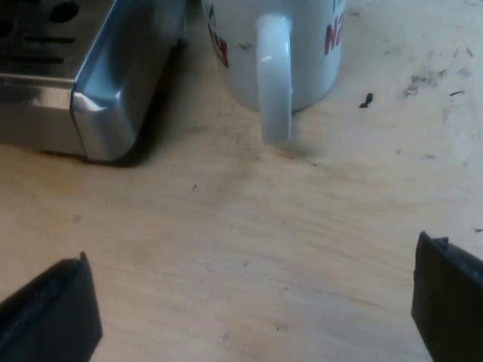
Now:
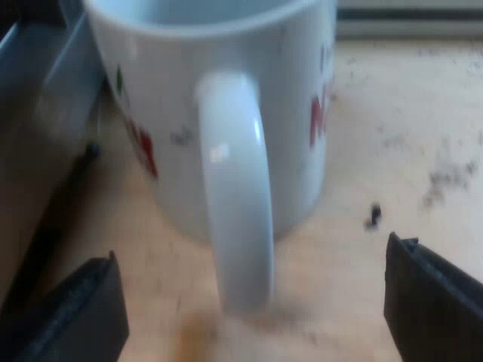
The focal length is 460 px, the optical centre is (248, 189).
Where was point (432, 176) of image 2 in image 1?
[413, 77]
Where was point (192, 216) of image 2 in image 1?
[249, 93]
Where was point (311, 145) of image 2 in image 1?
[326, 54]
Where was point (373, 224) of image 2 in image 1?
[366, 106]
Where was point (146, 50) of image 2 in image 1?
out of view
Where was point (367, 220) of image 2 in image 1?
[363, 104]
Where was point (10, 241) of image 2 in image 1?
[144, 101]
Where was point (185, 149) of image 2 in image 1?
[248, 51]
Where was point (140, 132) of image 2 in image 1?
[220, 40]
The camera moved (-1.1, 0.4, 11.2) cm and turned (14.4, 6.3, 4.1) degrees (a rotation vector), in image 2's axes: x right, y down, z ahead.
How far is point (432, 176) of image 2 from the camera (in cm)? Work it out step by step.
Same point in image 1: (413, 77)
Lens distortion: small
With the camera's turn undone = (413, 77) rotated by (-14.4, -6.3, -4.1) degrees = (350, 187)
Shift in x = 350 - 432 = -82 px
Pixels from centre = 350 - 248 = 102 px
Depth = (focal length * move right - pixels from centre * move ahead) / shift = (460 * (-1.1) - 102 * 11.2) / (-82) = (-506 - 1142.4) / (-82) = -1648.4 / (-82) = 20.1 cm
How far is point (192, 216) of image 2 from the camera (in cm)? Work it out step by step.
Same point in image 1: (249, 93)
Lens distortion: small
With the camera's turn undone = (249, 93) rotated by (-14.4, -6.3, -4.1) degrees = (196, 212)
Shift in x = 196 - 192 = 4 px, too small to triangulate
Depth by eye ≈ 17.9 cm
